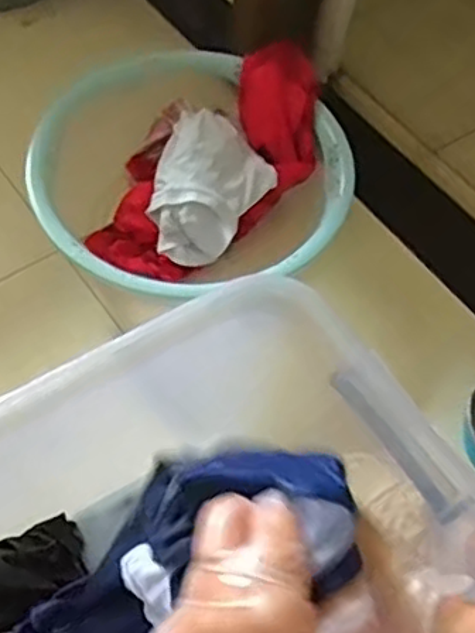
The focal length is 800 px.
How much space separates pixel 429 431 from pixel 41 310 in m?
0.521

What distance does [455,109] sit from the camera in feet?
4.001

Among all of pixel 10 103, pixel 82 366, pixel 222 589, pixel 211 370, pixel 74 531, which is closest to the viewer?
pixel 222 589

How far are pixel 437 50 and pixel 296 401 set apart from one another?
68.2cm

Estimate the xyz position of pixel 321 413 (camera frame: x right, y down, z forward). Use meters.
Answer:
(0.089, 0.104, 0.855)

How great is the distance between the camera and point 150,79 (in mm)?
1032

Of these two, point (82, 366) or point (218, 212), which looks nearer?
point (82, 366)

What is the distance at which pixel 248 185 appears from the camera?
0.984 metres

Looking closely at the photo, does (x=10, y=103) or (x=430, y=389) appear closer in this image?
(x=430, y=389)

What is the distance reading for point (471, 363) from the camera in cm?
97.9

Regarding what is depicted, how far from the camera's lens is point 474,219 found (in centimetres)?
110.3

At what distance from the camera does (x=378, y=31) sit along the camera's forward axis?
1261mm

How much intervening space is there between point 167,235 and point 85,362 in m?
0.377

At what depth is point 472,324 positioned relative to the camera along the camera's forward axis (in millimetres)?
1004

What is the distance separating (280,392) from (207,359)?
0.291 feet

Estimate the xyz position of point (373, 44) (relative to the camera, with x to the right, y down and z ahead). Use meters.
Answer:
(0.212, -0.424, 1.264)

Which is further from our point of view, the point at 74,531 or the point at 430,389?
the point at 430,389

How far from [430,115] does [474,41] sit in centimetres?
14.3

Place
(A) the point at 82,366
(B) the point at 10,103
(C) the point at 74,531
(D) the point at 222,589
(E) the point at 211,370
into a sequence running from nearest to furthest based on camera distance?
(D) the point at 222,589
(A) the point at 82,366
(C) the point at 74,531
(E) the point at 211,370
(B) the point at 10,103

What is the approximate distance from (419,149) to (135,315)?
0.493 metres

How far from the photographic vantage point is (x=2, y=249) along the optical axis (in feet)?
3.267

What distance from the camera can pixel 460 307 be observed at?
3.313ft

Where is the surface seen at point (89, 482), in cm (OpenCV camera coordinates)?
(-15.0, 16.9, 80.0)
